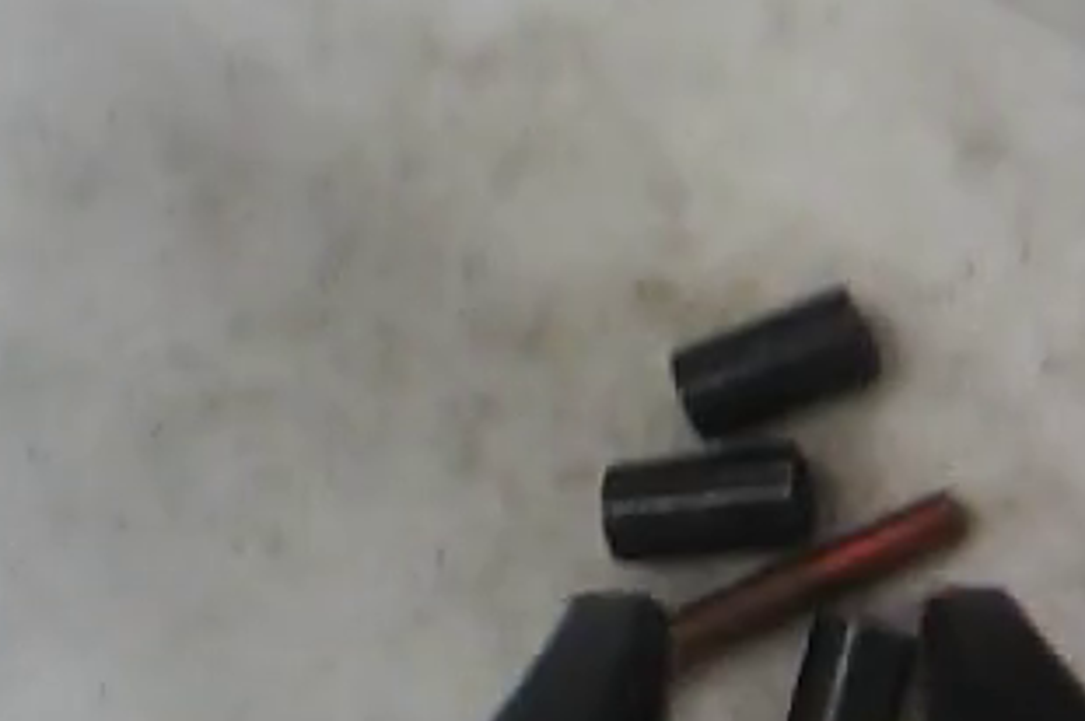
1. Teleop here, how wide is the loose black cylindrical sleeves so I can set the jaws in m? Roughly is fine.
0.02 metres.
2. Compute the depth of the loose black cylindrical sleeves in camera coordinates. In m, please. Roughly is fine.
0.29 metres.
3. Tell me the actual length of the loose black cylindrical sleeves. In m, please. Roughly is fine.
0.04 metres.
